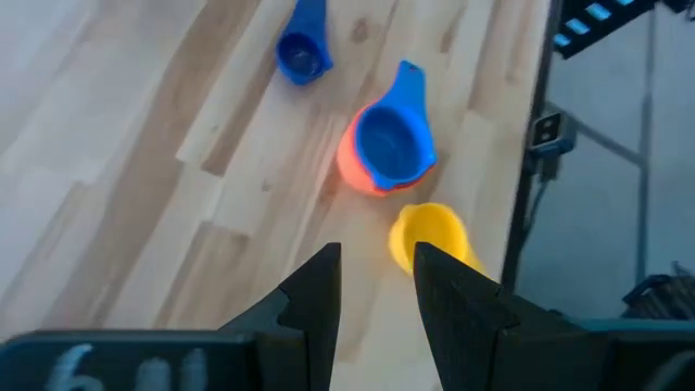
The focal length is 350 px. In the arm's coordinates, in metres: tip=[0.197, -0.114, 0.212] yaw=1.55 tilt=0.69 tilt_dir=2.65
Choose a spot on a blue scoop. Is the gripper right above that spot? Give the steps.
Blue scoop: pixel (305, 61)
Where the gripper would land: (272, 280)
Offset right in the image ≈ 0.018 m
Offset up in the image ≈ 0.220 m
Image right, in the arm's axes = (cos(yaw), sin(yaw)) = (cos(1.55), sin(1.55)) = (0.021, 1.000)
Image up, in the arm's axes = (-sin(yaw), cos(yaw)) = (-1.000, 0.021)
Move = offset right × image right + offset up × image up = 0.018 × (0.021, 1.000) + 0.220 × (-1.000, 0.021) = (-0.220, 0.023) m
Goal = tip + move = (0.197, -0.114) + (-0.220, 0.023) = (-0.023, -0.091) m
Distance to move = √((-0.220)² + 0.023²) = 0.221 m
Lined up (within 0.02 m)? 0.221 ≥ 0.02, so no
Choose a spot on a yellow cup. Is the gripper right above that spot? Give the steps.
Yellow cup: pixel (428, 223)
Where the gripper would land: (272, 280)
Offset right in the image ≈ 0.144 m
Offset up in the image ≈ 0.056 m
Image right, in the arm's axes = (cos(yaw), sin(yaw)) = (cos(1.55), sin(1.55)) = (0.021, 1.000)
Image up, in the arm's axes = (-sin(yaw), cos(yaw)) = (-1.000, 0.021)
Move = offset right × image right + offset up × image up = 0.144 × (0.021, 1.000) + 0.056 × (-1.000, 0.021) = (-0.053, 0.145) m
Goal = tip + move = (0.197, -0.114) + (-0.053, 0.145) = (0.144, 0.031) m
Distance to move = √((-0.053)² + 0.145²) = 0.154 m
Lined up (within 0.02 m)? 0.154 ≥ 0.02, so no
